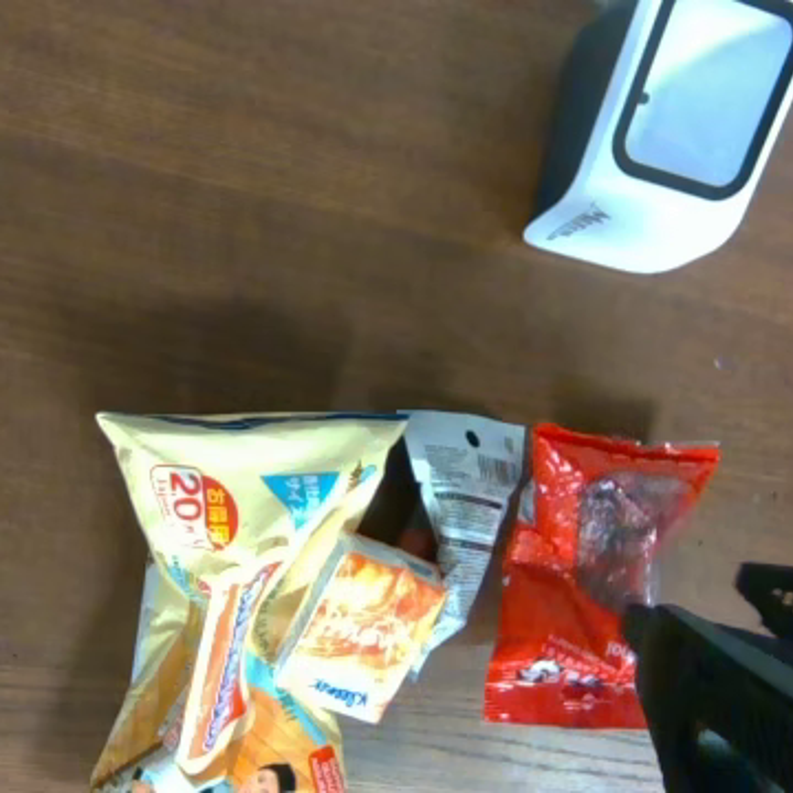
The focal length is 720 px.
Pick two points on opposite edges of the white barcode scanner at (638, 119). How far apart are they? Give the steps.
Physical size ≈ 10.6 cm
Edge pixels: (558, 100), (770, 151)
Size in the image = √((770 − 558)² + (151 − 100)²) = 218 px
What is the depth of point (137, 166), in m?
0.344
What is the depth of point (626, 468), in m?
0.349
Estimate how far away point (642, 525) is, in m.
0.352
